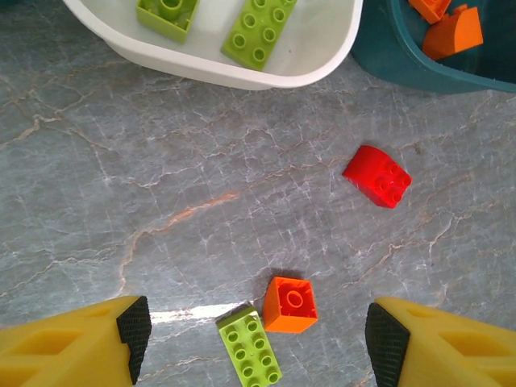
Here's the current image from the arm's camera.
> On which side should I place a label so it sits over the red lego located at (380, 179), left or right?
right
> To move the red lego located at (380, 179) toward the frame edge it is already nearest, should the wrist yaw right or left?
left
